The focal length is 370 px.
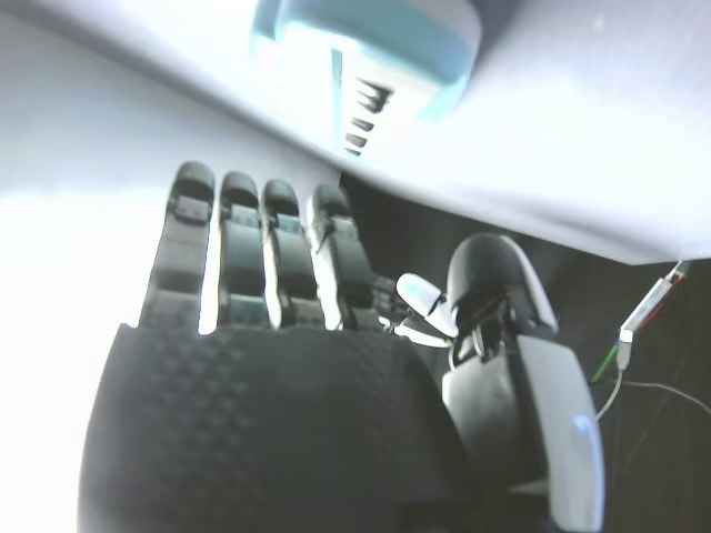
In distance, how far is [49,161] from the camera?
304 millimetres

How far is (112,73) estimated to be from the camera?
330mm

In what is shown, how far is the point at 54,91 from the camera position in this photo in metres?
0.30

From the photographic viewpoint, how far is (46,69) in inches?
11.32

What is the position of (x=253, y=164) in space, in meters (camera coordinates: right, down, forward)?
(-0.153, -0.174, 0.499)

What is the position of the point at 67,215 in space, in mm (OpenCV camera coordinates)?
(-270, -70, 325)

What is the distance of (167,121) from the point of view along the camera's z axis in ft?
1.26

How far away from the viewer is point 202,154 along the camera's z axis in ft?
1.41

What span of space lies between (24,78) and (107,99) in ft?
0.20

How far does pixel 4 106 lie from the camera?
27.1 centimetres

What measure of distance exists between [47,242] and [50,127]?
0.321 feet

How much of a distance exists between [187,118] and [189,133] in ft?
0.05

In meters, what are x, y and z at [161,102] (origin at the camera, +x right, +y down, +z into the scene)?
(-0.212, -0.196, 0.374)

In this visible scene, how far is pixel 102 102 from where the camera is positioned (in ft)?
1.08

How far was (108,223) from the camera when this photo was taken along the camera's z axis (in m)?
0.36
